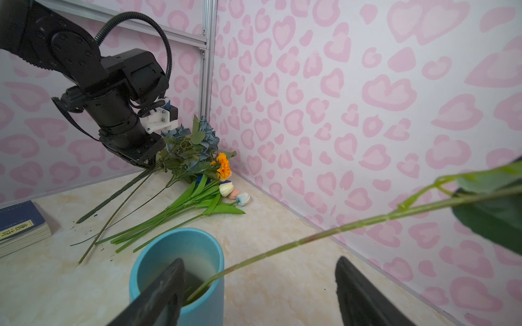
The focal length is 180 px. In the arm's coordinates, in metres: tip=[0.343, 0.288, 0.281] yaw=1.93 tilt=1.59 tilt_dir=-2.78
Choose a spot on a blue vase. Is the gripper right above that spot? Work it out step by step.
Blue vase: pixel (187, 243)
Going straight down, the gripper lands: below the image
Offset right in the image: about -0.058 m
Offset up in the image: about 0.071 m
Image right, in the arm's axes = (cos(yaw), sin(yaw)) = (cos(1.93), sin(1.93)) = (-0.352, 0.936)
Image up, in the arm's axes = (-sin(yaw), cos(yaw)) = (-0.936, -0.352)
Move = offset right * image right + offset up * image up = -0.058 * (-0.352, 0.936) + 0.071 * (-0.936, -0.352) = (-0.046, -0.079) m
Goal = tip + move = (0.343, 0.288) + (-0.046, -0.079) = (0.297, 0.209) m
Distance to move = sqrt((-0.046)^2 + (-0.079)^2) = 0.091 m
Lined up (within 0.02 m)? 0.091 >= 0.02, so no
